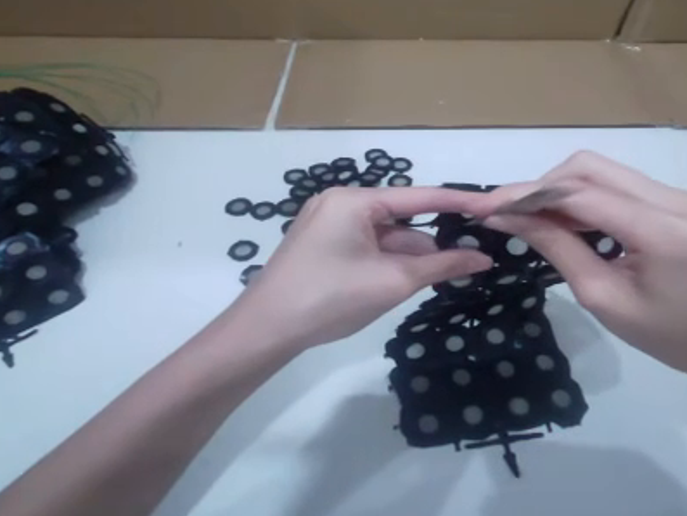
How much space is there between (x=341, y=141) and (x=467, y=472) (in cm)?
29.6

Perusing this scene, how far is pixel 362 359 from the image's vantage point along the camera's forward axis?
1.135 feet

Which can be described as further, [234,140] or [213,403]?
[234,140]

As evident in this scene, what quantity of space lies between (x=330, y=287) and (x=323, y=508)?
6.56 inches

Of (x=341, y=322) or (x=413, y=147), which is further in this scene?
(x=413, y=147)

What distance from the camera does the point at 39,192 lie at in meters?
0.386

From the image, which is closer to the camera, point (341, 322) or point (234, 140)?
point (341, 322)

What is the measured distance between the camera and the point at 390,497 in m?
0.313

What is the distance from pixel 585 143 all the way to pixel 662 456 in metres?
0.278

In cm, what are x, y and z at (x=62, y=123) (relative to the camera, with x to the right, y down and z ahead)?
(-19.9, -12.7, 40.4)

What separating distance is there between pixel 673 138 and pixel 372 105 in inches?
10.41

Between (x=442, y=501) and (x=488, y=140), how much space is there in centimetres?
30.4

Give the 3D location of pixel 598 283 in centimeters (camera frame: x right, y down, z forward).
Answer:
(8.5, 1.2, 18.5)

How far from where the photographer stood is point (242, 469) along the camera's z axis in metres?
0.328

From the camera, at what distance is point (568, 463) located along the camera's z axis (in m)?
0.308

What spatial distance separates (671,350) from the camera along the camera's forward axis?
18.4cm

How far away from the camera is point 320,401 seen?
339 millimetres

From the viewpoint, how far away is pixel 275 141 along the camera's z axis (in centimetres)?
45.2

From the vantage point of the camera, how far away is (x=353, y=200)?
22.0 centimetres

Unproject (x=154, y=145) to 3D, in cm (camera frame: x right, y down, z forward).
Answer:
(-15.4, -12.2, 46.0)

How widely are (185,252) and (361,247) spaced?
0.705 ft
